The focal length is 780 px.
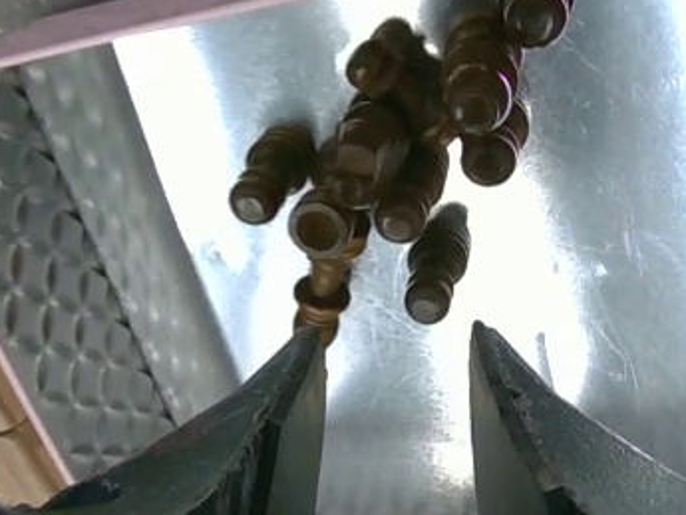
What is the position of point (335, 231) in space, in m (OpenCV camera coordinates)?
(-0.001, -0.006, 0.167)

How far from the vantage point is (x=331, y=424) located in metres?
0.24

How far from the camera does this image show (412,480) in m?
0.24

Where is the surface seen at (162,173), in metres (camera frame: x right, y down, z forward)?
(-0.046, -0.022, 0.206)

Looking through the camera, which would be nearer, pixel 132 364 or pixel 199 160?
pixel 199 160

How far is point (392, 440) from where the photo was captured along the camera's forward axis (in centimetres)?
23.5

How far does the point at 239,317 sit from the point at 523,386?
0.415 feet

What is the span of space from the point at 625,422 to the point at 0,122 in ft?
0.59

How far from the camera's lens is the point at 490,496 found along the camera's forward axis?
0.346ft

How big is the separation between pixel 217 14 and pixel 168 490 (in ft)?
0.29

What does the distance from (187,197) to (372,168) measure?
0.07 m

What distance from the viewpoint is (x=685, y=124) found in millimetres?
168

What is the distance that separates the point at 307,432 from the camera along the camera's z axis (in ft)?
0.38

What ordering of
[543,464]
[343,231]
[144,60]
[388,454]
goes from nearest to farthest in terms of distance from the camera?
[543,464] → [343,231] → [144,60] → [388,454]

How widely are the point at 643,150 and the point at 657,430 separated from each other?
8.6 cm

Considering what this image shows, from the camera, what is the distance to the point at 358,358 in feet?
0.73

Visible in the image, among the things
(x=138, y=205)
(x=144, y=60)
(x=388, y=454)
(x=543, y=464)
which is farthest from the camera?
(x=388, y=454)

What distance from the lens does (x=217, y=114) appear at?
0.20 metres

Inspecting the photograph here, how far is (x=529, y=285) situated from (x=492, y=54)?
74 millimetres

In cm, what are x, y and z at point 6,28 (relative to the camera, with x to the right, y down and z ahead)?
(-8.2, -5.6, 19.8)

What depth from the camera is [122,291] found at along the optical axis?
0.23 metres

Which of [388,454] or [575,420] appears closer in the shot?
[575,420]

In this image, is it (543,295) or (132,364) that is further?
(132,364)
